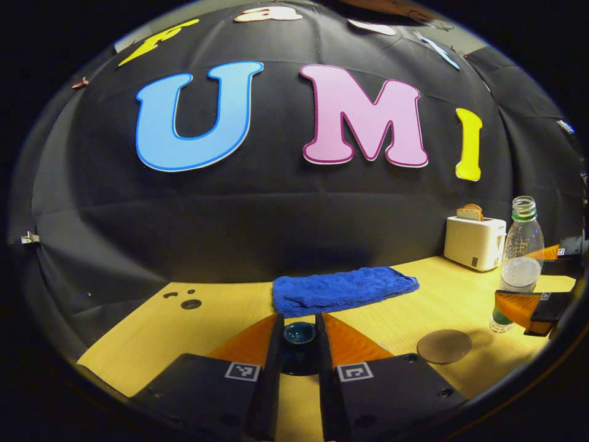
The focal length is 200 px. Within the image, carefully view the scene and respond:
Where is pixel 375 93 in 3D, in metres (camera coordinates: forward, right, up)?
(0.367, 0.200, 0.368)

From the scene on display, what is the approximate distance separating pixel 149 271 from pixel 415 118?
35.99 inches

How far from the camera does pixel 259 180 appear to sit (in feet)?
1.343

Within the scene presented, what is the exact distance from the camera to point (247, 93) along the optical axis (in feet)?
1.099

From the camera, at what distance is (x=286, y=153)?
397mm

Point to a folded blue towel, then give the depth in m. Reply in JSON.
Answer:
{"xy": [344, 289], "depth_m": 0.429}

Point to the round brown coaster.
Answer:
(444, 345)

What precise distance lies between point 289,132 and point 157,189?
1.095 ft

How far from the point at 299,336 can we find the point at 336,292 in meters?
0.325

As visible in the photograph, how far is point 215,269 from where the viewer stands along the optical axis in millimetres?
490

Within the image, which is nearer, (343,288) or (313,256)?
(343,288)

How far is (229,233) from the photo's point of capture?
0.448 m

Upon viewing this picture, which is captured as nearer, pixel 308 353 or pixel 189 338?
pixel 308 353

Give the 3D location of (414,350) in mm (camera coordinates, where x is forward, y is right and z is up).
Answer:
(192, 178, -219)

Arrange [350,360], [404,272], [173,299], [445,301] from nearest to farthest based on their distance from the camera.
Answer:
[350,360]
[445,301]
[173,299]
[404,272]

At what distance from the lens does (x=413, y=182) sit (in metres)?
0.451

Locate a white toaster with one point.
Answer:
[473, 242]

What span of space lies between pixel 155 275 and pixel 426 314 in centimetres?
71.7

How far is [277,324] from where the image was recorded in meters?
0.122

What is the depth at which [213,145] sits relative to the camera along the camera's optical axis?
356 mm
